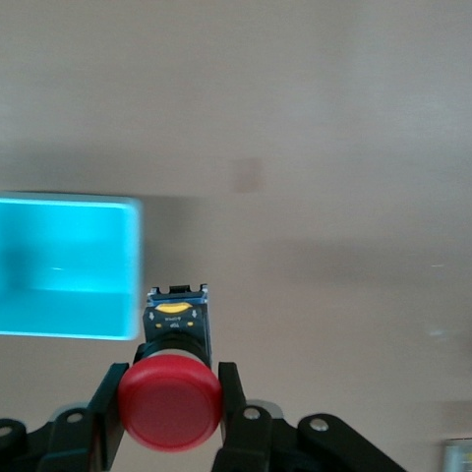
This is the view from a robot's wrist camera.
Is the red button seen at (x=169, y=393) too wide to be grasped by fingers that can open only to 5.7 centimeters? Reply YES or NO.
NO
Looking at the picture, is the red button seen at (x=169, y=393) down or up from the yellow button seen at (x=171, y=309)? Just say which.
down
